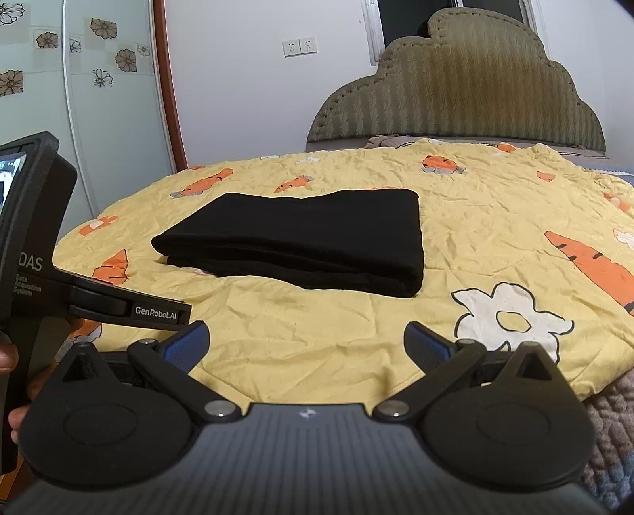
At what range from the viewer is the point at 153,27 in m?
1.145

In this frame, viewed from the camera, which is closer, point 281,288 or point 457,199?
point 281,288

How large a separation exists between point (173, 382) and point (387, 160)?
28.32 inches

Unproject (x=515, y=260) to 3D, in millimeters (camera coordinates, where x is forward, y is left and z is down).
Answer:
(254, -212, 6)

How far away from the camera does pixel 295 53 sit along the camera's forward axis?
4.192ft

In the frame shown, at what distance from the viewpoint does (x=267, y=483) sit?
3.7 cm

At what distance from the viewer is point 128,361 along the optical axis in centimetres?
7.6

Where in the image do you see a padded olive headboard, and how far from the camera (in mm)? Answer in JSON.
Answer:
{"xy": [456, 91], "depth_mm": 1236}

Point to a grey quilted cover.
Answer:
(610, 428)

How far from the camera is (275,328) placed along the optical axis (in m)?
0.217

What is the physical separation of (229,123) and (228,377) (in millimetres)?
1569

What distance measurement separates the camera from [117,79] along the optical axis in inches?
38.51

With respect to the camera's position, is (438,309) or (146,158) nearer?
(438,309)

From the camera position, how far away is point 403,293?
0.234 meters

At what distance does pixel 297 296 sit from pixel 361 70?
1467 mm

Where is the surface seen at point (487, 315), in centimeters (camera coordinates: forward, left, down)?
(19.5, -13.6, 4.6)

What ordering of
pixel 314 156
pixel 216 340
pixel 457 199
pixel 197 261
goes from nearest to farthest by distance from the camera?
pixel 216 340 < pixel 197 261 < pixel 457 199 < pixel 314 156

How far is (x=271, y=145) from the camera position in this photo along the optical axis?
151.3 centimetres

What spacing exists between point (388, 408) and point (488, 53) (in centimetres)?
180.0
